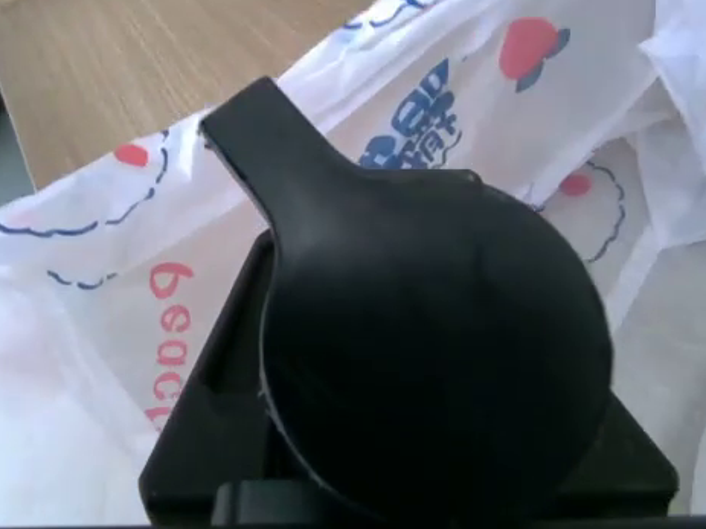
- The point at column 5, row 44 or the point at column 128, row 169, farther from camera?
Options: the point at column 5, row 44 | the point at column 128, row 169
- the point at column 5, row 44
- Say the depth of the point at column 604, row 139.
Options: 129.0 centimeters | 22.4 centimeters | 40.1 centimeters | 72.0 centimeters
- 22.4 centimeters
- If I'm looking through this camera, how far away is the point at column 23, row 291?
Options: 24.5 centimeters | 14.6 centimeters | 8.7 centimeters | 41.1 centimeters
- 14.6 centimeters
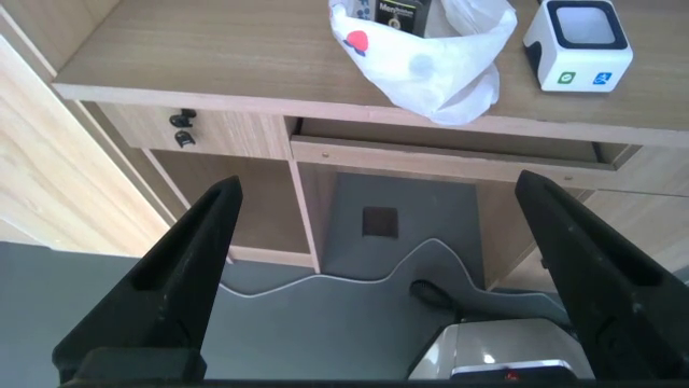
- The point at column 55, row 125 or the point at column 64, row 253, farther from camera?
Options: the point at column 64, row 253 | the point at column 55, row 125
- the point at column 64, row 253
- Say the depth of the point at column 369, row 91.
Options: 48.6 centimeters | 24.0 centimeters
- 48.6 centimeters
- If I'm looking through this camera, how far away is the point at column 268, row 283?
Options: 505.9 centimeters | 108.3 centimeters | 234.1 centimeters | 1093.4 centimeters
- 108.3 centimeters
